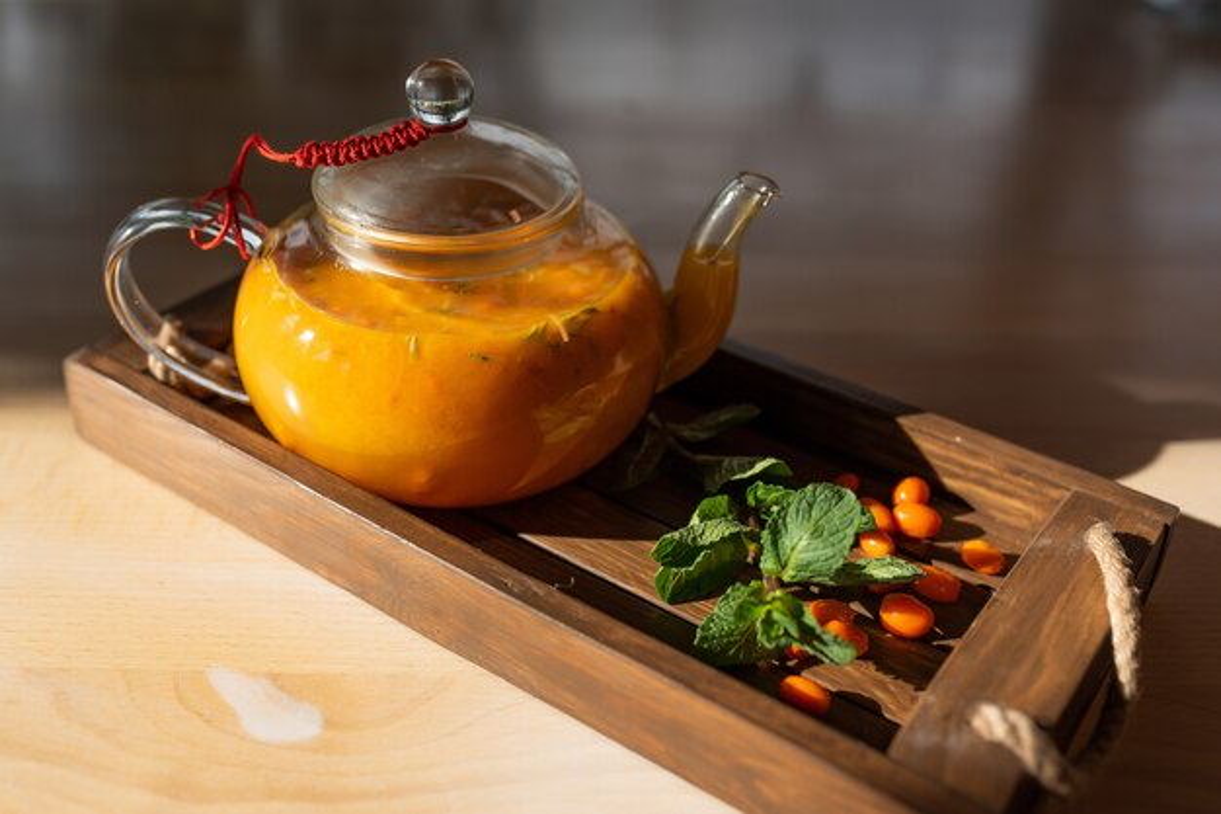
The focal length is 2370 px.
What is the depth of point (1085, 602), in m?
0.636
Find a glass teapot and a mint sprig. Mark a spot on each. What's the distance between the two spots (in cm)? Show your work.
Glass teapot: at (451, 313), depth ≈ 66.6 cm
Mint sprig: at (763, 629), depth ≈ 63.6 cm
Offset in the image plane ≈ 12.1 cm
Depth offset = 66.6 − 63.6 = 3.0 cm
Total distance = √(offset in the image plane² + depth offset²) = √(12.1² + 3.0²) = 12.5 cm
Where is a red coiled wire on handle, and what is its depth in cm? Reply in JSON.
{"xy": [432, 116], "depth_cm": 67.8}
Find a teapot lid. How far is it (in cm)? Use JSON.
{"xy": [426, 176], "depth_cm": 67.9}
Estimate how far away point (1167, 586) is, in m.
0.712
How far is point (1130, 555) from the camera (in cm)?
65.9
